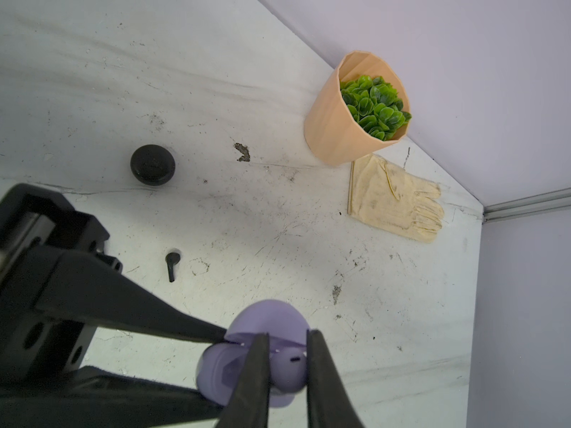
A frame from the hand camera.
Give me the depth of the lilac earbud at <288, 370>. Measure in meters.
0.087 m.
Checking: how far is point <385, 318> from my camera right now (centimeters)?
42.3 cm.
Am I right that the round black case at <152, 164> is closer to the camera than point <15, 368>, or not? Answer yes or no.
No.
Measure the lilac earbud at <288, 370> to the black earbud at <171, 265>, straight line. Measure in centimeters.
24.4 cm.
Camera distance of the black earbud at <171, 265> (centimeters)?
28.9 cm.
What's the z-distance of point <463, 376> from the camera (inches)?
18.7 in.
